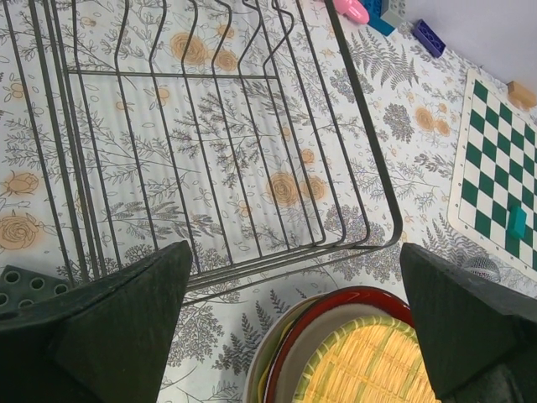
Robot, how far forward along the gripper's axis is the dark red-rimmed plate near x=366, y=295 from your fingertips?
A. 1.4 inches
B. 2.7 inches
B. 2.7 inches
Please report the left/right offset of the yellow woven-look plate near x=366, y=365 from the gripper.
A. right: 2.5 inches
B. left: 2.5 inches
A. right: 2.5 inches
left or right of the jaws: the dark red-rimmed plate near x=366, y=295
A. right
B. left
A. right
